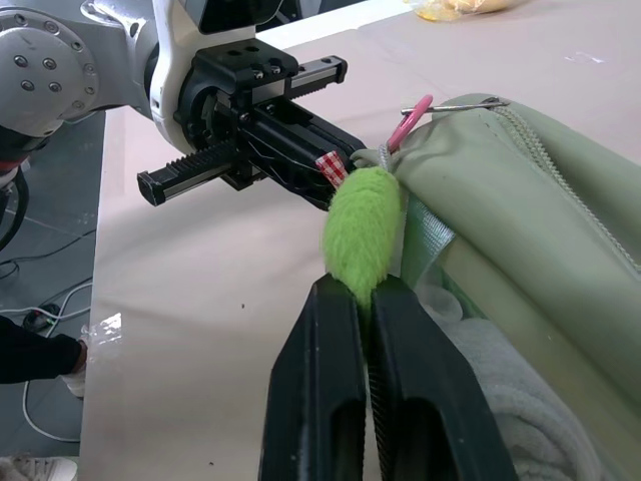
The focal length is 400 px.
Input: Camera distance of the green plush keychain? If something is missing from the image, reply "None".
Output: It's about 3.5 inches away.
